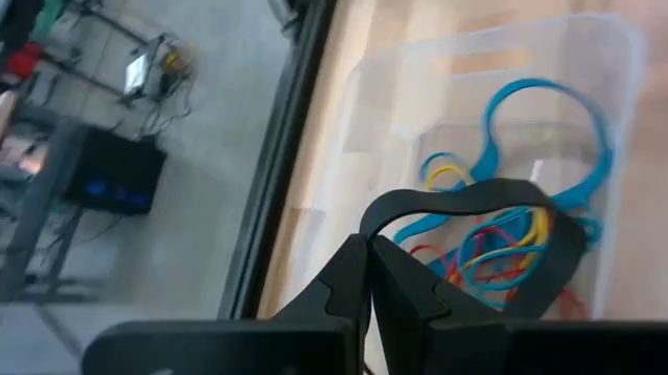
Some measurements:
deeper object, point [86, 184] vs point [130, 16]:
Point [130, 16].
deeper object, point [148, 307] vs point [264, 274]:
Point [148, 307].
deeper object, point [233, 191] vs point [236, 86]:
Point [236, 86].
